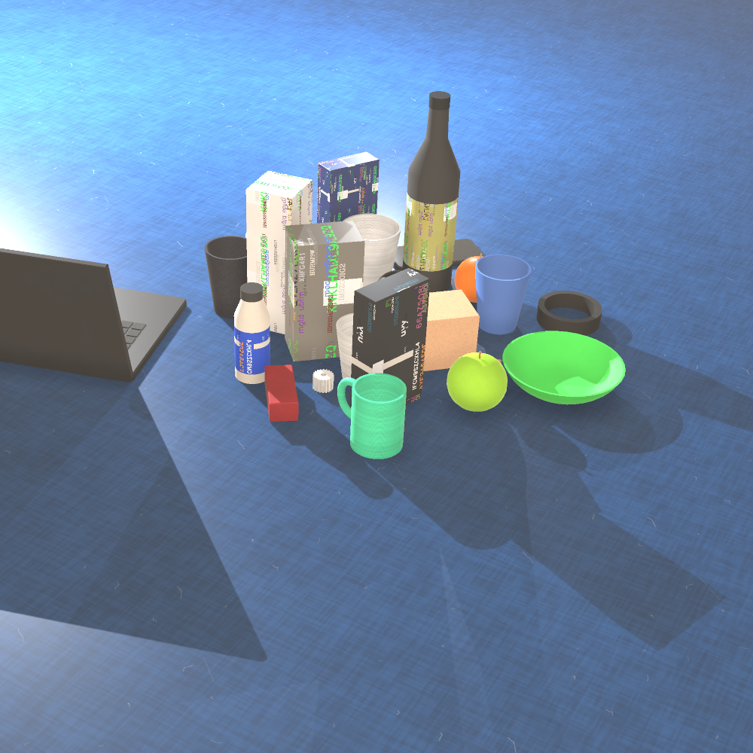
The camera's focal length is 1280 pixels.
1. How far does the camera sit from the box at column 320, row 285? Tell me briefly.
1.70 m or so.
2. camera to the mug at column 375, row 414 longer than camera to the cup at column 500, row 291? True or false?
false
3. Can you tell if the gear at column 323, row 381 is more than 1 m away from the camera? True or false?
true
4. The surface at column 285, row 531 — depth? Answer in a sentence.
It's roughly 1.46 m from the lens.
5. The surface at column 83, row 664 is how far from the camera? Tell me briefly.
About 1.27 m from the camera.
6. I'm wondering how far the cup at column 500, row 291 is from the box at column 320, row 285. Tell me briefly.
Close to 0.27 m.
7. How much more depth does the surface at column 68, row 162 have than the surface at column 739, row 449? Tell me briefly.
Close to 0.65 m.
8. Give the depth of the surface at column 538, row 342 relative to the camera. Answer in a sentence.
I'd estimate 1.78 m.
